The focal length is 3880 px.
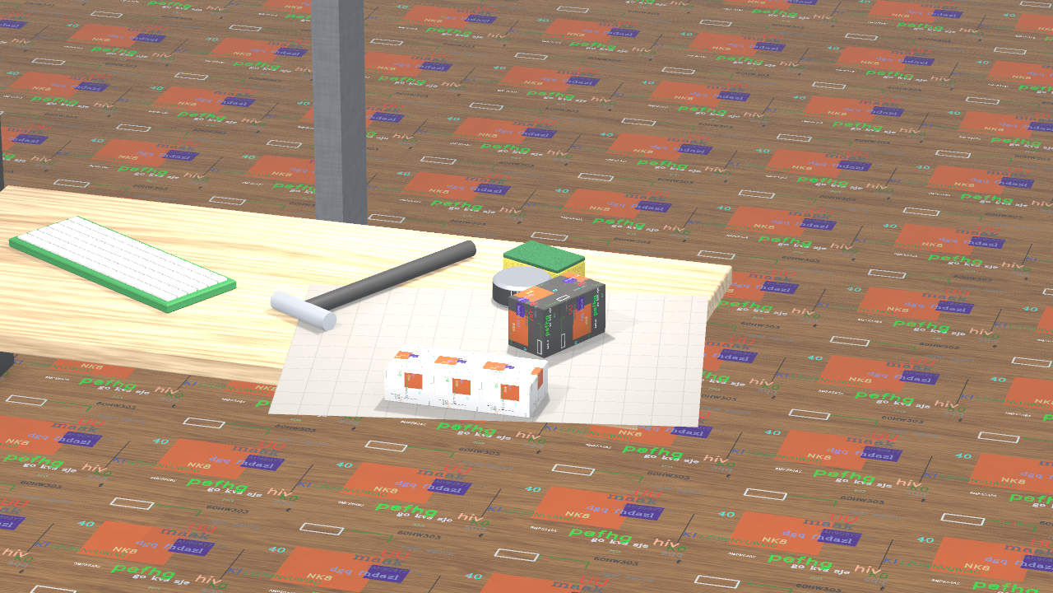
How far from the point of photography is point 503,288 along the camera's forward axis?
5.482 meters

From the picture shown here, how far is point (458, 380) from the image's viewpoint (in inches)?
203.10

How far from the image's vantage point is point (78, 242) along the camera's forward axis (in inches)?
223.54

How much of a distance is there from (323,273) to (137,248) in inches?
11.03

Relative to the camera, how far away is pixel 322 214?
7.633 meters

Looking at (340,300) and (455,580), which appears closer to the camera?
(340,300)

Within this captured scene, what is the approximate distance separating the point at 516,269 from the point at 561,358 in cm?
24.5

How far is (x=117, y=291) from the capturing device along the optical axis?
218.31 inches

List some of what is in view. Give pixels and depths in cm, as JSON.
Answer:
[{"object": "hammer", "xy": [366, 287], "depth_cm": 551.6}]

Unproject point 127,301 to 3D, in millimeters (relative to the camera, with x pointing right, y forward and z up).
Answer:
(-568, 5517, -8)

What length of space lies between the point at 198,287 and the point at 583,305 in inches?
22.39

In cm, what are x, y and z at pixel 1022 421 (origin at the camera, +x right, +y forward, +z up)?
(91.8, 718.9, -23.1)

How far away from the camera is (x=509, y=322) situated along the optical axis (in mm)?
5358

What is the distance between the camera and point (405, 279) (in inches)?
219.21

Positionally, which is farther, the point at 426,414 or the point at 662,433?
the point at 662,433

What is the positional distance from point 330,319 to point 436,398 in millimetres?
301

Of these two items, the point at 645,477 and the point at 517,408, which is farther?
the point at 645,477

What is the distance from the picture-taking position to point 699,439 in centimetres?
711.6
